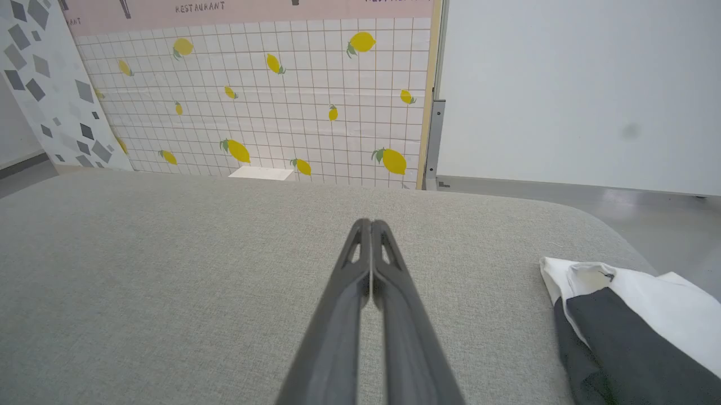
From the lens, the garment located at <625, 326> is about 19.6 centimetres away.
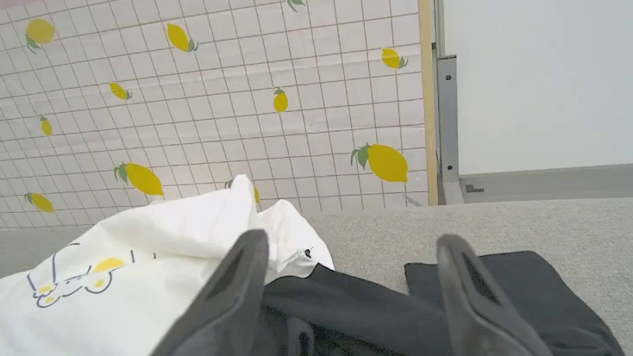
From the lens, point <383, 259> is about 32.2 centimetres away.
